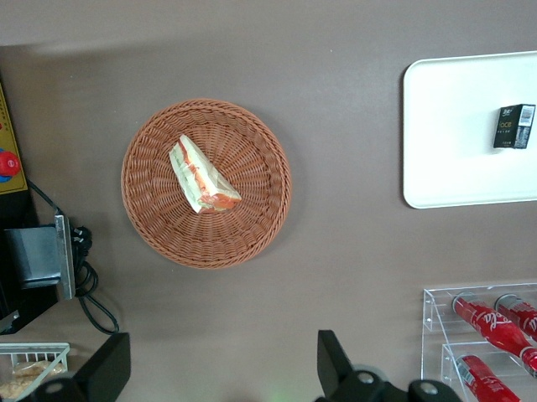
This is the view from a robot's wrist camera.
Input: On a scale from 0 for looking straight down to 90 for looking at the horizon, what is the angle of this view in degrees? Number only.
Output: 10
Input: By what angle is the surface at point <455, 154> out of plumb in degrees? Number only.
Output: 90
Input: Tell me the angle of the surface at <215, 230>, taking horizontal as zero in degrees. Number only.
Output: 11
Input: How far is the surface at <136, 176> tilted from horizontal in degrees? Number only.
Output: 58
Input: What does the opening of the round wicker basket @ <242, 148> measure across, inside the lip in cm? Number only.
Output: 27
